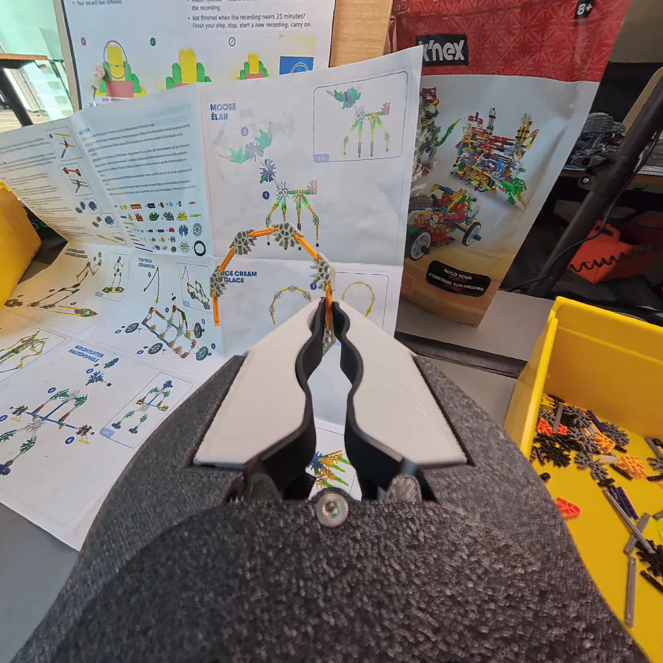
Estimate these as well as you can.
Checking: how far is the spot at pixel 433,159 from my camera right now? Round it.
Somewhere near 30 centimetres.
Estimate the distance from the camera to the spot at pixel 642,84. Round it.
162 centimetres from the camera.
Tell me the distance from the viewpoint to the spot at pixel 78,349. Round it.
About 33 centimetres from the camera.
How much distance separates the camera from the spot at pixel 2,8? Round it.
Close to 342 centimetres.
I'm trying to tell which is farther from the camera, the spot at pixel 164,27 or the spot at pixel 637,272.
The farther one is the spot at pixel 637,272.
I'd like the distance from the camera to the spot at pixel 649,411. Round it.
Roughly 25 centimetres from the viewpoint.
